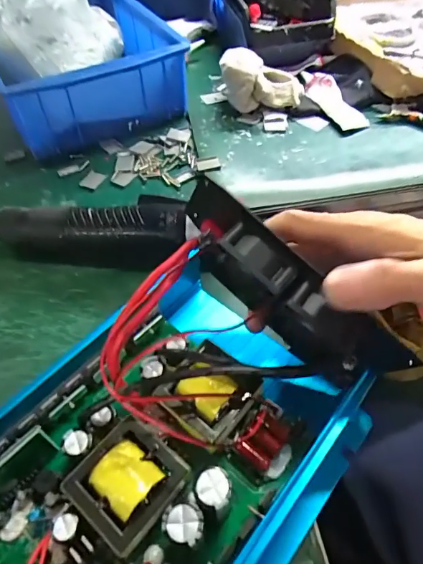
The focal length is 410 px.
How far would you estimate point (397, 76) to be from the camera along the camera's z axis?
451 mm

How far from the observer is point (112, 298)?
1.044 ft

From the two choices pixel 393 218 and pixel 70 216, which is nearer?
pixel 393 218

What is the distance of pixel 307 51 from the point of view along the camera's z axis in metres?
0.512

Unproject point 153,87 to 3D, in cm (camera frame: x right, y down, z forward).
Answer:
(-6.1, -20.7, 42.5)

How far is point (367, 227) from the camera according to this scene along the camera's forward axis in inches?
8.23

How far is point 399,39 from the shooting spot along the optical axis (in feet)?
1.722

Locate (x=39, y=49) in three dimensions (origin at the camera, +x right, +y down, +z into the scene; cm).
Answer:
(-18.4, -25.0, 42.9)

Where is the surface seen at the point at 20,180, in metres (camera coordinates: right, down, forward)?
(-0.191, -0.102, 0.406)

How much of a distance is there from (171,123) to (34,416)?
357 millimetres

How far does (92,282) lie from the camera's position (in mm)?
329

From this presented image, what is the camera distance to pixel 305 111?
1.533 ft

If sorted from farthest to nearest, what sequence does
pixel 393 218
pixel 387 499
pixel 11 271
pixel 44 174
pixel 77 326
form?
pixel 44 174, pixel 387 499, pixel 11 271, pixel 77 326, pixel 393 218

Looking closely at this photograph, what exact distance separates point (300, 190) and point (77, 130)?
0.239 metres

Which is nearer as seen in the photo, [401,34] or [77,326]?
[77,326]

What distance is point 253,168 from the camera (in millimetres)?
412

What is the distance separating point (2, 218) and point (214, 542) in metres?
0.284

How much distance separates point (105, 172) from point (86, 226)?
4.49 inches

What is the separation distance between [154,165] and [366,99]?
264 mm

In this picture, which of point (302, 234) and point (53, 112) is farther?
point (53, 112)

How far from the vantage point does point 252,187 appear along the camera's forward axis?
0.411 m

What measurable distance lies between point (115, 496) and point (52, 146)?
1.124 ft

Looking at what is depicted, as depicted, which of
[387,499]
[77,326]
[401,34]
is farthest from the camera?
[401,34]
